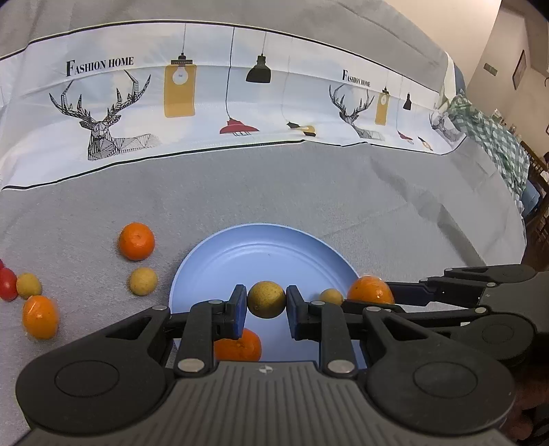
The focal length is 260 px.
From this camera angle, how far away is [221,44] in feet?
1.313

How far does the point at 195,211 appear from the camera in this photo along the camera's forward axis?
1.022 feet

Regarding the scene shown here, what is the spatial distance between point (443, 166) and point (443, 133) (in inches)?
12.17

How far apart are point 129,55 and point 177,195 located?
295mm

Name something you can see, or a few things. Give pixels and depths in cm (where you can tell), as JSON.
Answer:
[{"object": "small yellow-brown fruit", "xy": [267, 299], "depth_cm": 14.2}, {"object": "printed cloth", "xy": [205, 96], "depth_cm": 45.7}, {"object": "small yellow fruit", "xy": [331, 296]}, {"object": "light blue plate", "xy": [268, 254], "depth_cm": 29.0}]

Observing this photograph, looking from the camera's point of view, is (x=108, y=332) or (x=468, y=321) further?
(x=468, y=321)

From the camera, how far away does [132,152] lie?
34.7cm

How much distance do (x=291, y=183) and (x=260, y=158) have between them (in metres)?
0.072

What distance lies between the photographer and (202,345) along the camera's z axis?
0.071 meters

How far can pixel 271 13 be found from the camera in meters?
0.392

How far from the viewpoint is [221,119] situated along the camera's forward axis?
0.473 meters

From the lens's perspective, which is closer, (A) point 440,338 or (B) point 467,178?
(A) point 440,338

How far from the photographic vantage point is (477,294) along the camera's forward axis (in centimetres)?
13.5

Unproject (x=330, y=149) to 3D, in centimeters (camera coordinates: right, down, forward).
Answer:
(13.1, -17.0, 50.5)

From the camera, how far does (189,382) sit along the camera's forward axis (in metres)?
0.053

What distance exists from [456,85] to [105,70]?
1.454 meters

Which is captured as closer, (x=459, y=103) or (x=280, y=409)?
(x=280, y=409)

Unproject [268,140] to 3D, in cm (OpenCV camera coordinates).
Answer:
(0.1, -17.0, 46.3)
